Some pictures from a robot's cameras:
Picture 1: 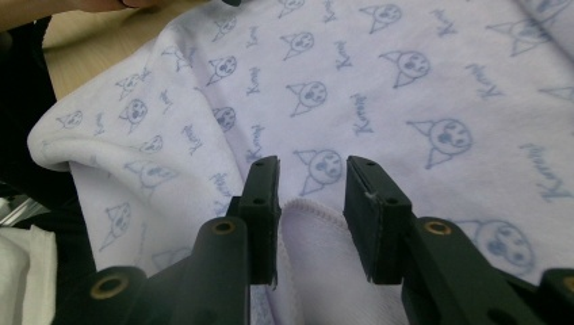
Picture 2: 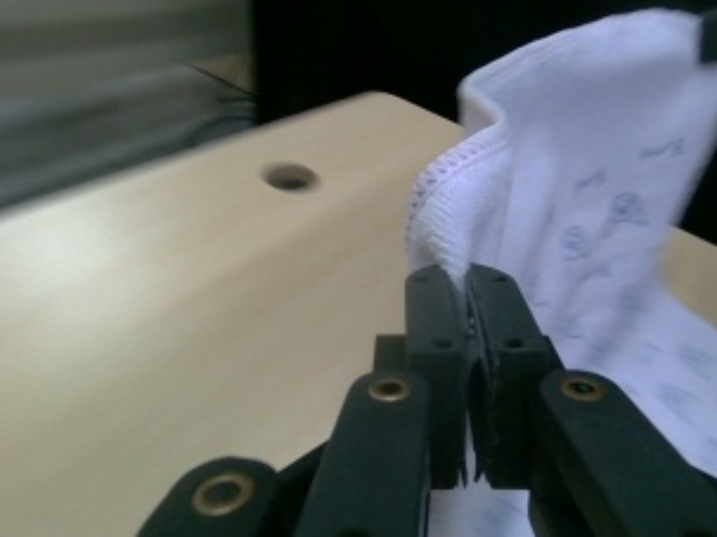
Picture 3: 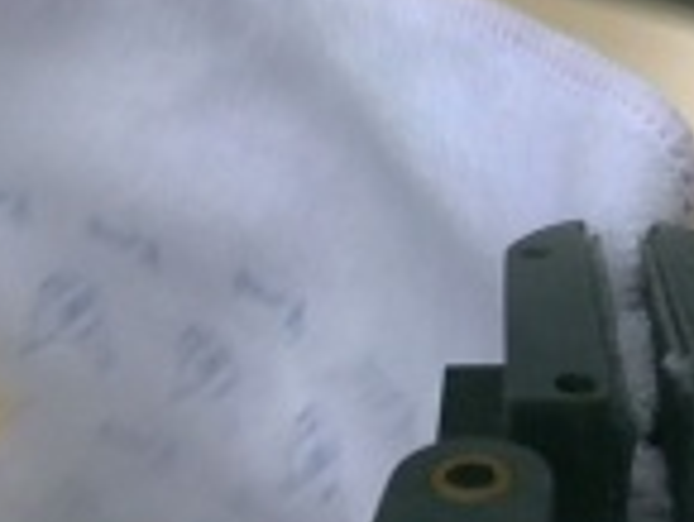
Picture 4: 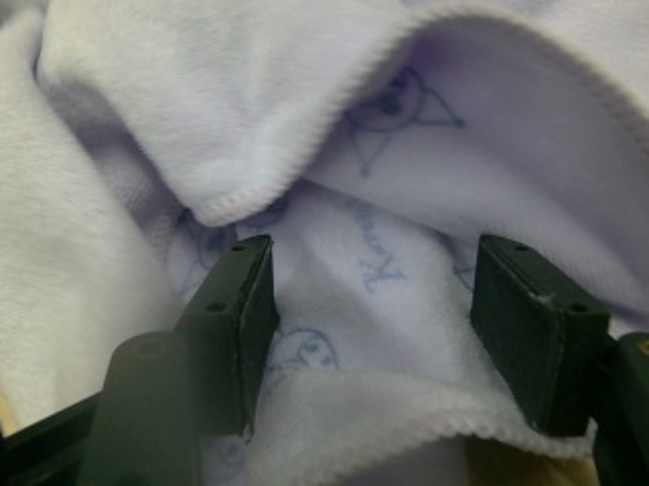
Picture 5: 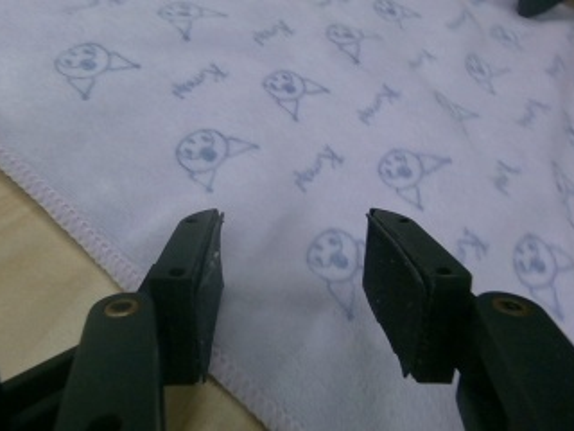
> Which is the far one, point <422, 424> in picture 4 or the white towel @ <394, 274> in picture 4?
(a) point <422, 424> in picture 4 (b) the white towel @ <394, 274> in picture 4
b
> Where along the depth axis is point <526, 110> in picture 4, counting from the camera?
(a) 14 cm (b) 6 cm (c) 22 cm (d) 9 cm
d
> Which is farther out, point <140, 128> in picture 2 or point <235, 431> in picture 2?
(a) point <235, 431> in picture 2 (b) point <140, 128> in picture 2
b
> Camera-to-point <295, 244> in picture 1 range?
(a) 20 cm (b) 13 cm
b
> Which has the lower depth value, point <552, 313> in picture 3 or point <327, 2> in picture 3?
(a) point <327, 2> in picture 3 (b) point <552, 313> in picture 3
b
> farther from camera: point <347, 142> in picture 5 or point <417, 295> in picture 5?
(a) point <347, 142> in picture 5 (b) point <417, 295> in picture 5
a
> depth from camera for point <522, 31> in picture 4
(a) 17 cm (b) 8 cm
b
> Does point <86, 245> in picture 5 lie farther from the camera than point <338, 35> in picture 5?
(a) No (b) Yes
a
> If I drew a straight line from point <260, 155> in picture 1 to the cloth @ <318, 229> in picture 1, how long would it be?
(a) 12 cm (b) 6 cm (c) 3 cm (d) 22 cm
b
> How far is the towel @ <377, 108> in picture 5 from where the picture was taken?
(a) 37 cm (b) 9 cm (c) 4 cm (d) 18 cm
d
